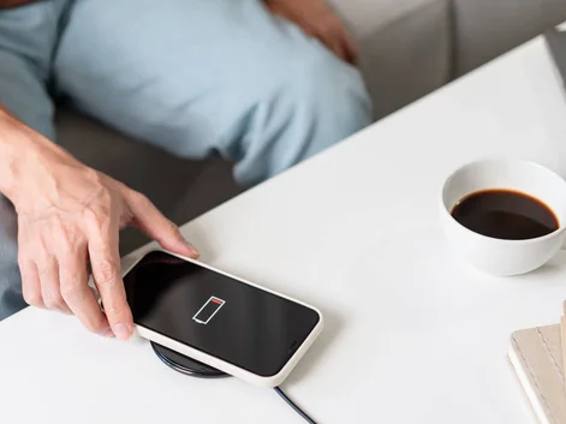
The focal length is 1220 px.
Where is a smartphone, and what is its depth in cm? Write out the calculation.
Location: (219, 317)
Edge pixels: (123, 279), (305, 351)
Span in the image = √((305 − 123)² + (351 − 279)²) = 196 px
True span ≈ 13.7 cm
Depth = focal length × true span ÷ span in the image = 1220 × 13.7 ÷ 196 = 85.3 cm
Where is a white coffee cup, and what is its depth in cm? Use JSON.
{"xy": [528, 185], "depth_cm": 89.6}
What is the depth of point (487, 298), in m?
0.867
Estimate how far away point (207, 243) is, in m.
0.920
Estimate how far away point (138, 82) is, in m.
1.177
